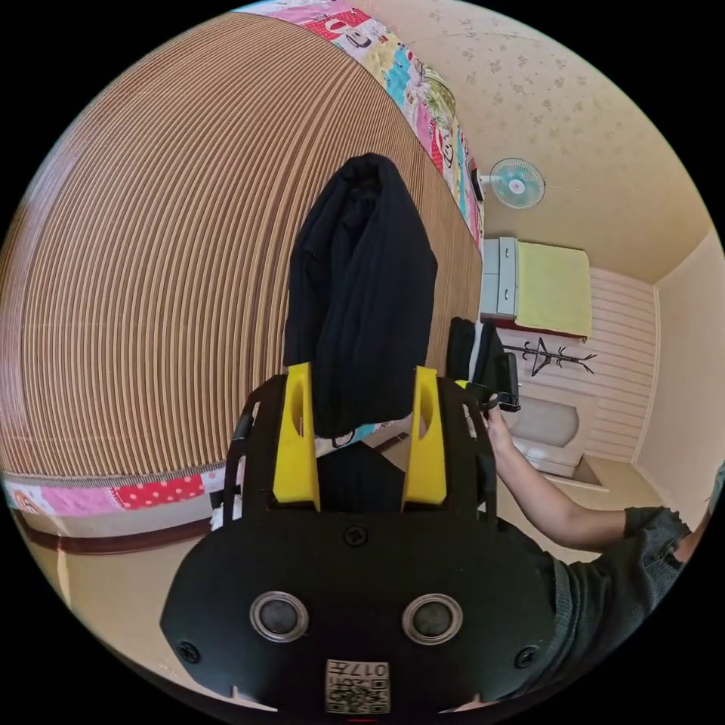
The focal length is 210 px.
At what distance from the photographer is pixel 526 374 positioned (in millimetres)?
1848

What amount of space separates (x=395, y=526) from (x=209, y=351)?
203 millimetres

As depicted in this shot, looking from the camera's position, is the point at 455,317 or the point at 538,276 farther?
the point at 538,276

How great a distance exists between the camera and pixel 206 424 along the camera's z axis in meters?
0.171

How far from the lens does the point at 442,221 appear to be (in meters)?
0.509

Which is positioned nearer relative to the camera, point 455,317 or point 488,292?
point 455,317

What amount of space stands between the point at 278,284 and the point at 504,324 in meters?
2.208

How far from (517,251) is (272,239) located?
6.986 ft

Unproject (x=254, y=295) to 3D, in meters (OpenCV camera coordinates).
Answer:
(-0.113, -0.075, 0.192)

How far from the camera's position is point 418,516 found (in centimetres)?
5.0

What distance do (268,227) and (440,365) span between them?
0.630 meters

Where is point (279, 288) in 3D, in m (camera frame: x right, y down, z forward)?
(-0.093, -0.089, 0.212)

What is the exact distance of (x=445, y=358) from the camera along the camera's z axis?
2.332 ft

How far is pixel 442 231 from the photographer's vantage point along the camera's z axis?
1.703ft

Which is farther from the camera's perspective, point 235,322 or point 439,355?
point 439,355

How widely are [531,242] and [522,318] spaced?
74.4cm

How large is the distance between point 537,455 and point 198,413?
2.851 meters

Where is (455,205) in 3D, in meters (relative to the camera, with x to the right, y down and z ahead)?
(0.317, -0.577, 0.579)

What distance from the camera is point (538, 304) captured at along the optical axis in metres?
1.472

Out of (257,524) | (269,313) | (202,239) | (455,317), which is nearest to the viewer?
(257,524)

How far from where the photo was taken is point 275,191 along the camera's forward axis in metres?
0.170

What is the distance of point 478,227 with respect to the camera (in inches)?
34.67

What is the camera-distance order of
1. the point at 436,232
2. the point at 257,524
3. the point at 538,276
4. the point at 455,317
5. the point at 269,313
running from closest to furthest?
1. the point at 257,524
2. the point at 269,313
3. the point at 436,232
4. the point at 455,317
5. the point at 538,276
